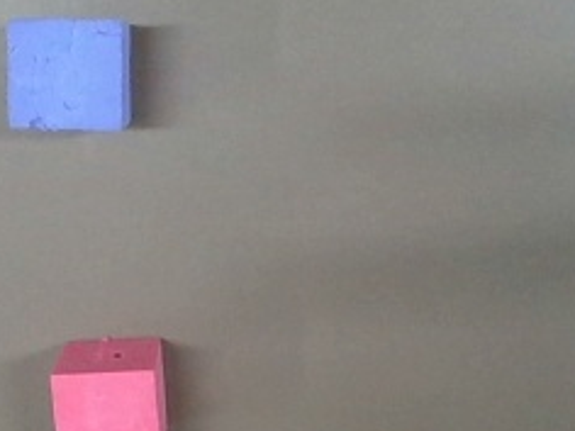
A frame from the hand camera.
- measured depth of the purple-blue cube @ <69, 64> (m): 0.50
- the pinkish-red cube @ <108, 381> camera distance (m): 0.54
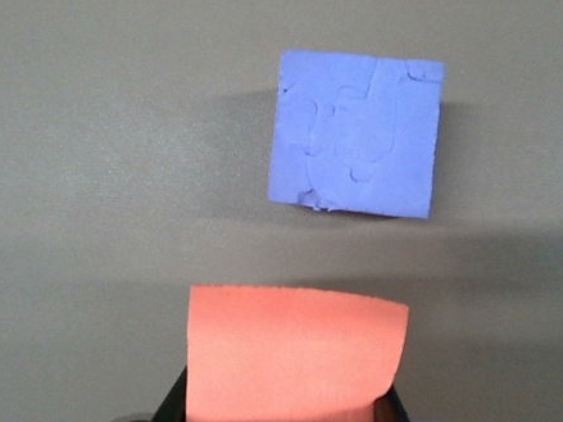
- measured depth of the purple-blue cube @ <358, 114> (m): 0.19
